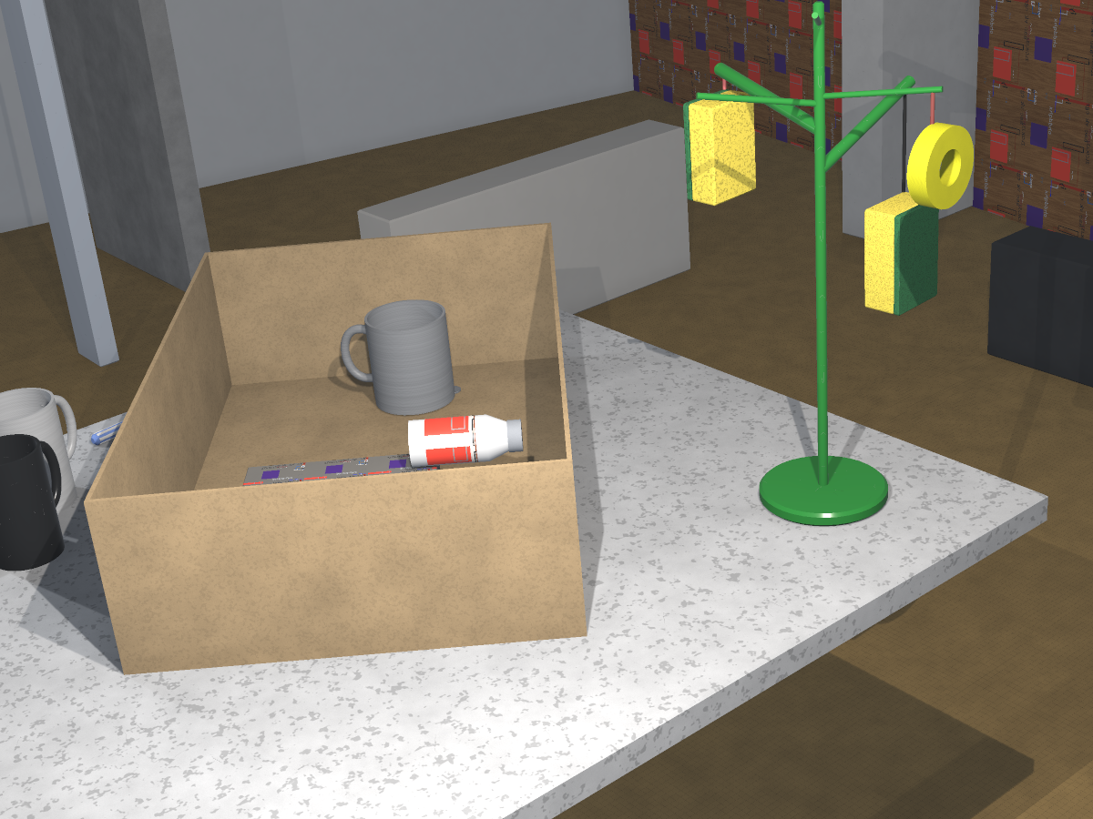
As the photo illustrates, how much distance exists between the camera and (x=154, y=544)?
1.335 metres

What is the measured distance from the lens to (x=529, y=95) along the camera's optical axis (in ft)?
17.554

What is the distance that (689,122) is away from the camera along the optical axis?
4.965ft

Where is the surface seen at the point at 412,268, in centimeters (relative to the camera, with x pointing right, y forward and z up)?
(-15.6, 186.9, 16.3)

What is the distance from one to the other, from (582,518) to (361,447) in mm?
300

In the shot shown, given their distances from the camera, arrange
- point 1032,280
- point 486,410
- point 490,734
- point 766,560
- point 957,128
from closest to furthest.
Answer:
point 490,734 → point 957,128 → point 766,560 → point 486,410 → point 1032,280

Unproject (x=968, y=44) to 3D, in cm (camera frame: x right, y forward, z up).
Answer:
(104.2, 398.4, 90.2)

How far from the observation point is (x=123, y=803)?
48.43 inches

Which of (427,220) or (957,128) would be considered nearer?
(957,128)

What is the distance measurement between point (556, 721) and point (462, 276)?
72.6cm

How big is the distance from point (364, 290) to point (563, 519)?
632mm

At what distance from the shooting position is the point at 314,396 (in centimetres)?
187.7

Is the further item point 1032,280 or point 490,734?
point 1032,280

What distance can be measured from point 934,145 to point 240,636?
0.716 m

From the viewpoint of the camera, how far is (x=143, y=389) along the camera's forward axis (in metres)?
1.518

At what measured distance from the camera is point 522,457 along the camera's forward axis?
1.693 meters

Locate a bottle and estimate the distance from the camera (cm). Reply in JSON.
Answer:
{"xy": [462, 439], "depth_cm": 147.1}

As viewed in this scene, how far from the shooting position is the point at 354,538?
4.389ft

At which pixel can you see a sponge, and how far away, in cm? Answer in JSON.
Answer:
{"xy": [719, 148], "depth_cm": 150.7}
